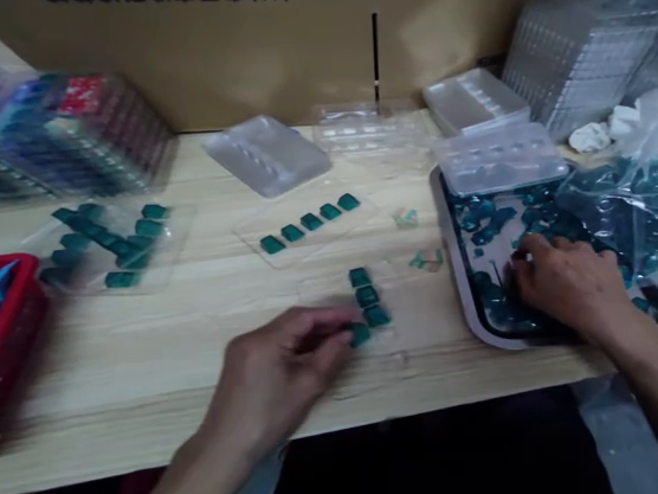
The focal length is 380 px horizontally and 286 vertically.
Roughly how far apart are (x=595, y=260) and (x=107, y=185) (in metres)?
0.553

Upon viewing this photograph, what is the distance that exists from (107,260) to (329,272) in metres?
0.239

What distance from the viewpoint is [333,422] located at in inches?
13.36

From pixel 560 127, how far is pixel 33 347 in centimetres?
66.6

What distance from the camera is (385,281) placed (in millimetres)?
402

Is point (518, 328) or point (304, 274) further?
point (304, 274)

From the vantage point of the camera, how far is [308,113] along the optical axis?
537 millimetres

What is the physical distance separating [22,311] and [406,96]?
54.4cm

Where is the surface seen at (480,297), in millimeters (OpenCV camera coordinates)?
(152, 67, 365)

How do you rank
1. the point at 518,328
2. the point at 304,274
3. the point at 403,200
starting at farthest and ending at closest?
1. the point at 403,200
2. the point at 304,274
3. the point at 518,328

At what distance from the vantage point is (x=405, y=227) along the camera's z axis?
0.439 meters

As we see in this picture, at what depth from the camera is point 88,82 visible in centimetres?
46.8

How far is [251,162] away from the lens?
0.513m

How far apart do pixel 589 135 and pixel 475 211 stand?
23.3 centimetres

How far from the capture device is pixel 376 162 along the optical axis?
501mm

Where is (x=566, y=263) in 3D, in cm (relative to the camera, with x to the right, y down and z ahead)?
(20.3, 2.0, 29.4)

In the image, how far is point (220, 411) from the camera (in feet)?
0.868

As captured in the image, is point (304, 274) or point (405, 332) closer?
point (405, 332)

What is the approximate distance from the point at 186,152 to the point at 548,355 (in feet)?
1.845

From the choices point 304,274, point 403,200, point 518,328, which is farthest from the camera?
point 403,200

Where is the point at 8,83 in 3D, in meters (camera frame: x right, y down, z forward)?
(-0.352, -0.246, 0.475)

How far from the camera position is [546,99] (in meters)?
0.418
